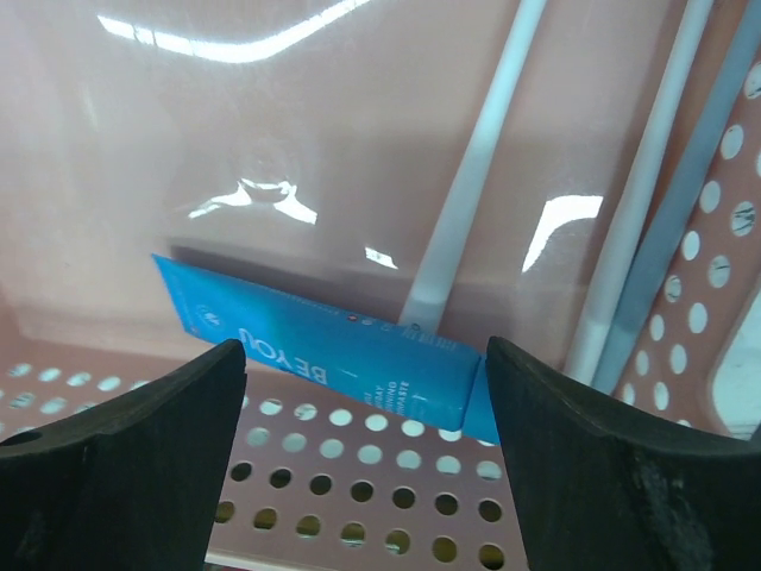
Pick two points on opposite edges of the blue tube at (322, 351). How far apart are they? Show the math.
Actual span ~ 2.7 cm
Edges: (313, 381), (336, 308)
Apparent span = sqrt((336 - 313)**2 + (381 - 308)**2) = 77 px
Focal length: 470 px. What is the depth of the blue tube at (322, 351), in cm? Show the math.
Distance = focal length * actual span / apparent span = 470 * 2.7 / 77 = 16.5 cm
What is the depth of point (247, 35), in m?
0.14
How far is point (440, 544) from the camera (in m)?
0.14
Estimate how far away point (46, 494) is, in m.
0.06
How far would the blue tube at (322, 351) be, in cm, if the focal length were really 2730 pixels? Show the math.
Distance = focal length * actual span / apparent span = 2730 * 2.7 / 77 = 95.7 cm
